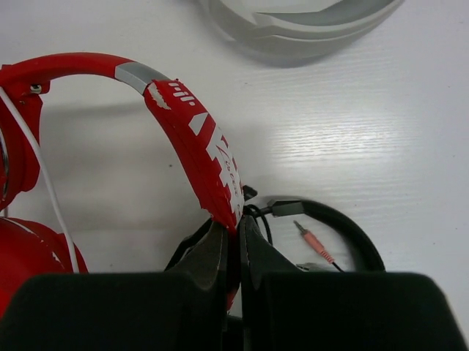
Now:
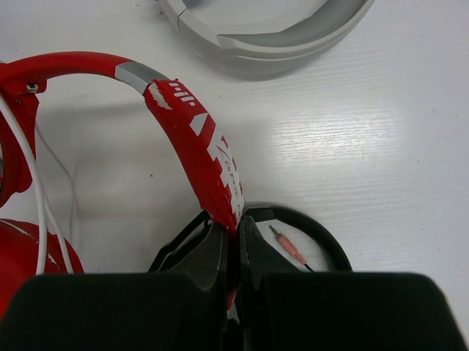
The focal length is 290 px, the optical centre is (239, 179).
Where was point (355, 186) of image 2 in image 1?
[386, 181]
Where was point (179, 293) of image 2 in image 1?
on the gripper
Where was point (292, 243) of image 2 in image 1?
[318, 240]
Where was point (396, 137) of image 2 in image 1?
[431, 130]
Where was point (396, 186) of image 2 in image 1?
[430, 182]
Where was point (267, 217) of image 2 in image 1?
[295, 211]
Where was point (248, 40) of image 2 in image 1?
[286, 19]
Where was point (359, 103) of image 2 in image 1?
[392, 94]
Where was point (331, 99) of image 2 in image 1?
[363, 88]
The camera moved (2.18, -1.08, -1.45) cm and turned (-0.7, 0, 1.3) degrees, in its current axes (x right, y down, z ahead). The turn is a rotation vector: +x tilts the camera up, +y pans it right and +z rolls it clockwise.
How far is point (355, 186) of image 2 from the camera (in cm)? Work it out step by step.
Match in image 1: (386, 181)
Lens distortion: small
Corrected for the turn = (386, 181) rotated by (0.7, 0, -1.3) degrees = (386, 174)
Disparity in x = 386 − 355 = 31 px
Pixels from centre = 386 − 239 = 147 px
Depth = (focal length × move right − pixels from centre × move ahead) ÷ disparity = (290 × 2.18 − 147 × (-1.45)) ÷ 31 = (632.2 − (-213.15)) ÷ 31 = 845.35 ÷ 31 = 27.3 cm
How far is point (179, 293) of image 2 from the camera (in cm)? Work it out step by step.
Match in image 1: it moves with the camera, so can't triangulate
Depth ≈ 3.2 cm
